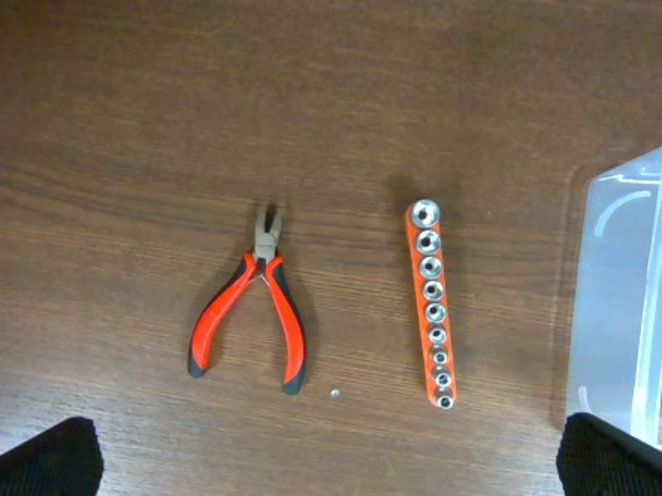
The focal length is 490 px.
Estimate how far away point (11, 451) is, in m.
0.076
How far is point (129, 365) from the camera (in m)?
0.302
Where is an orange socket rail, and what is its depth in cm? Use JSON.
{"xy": [423, 215], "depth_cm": 27.6}
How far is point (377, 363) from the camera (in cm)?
29.5
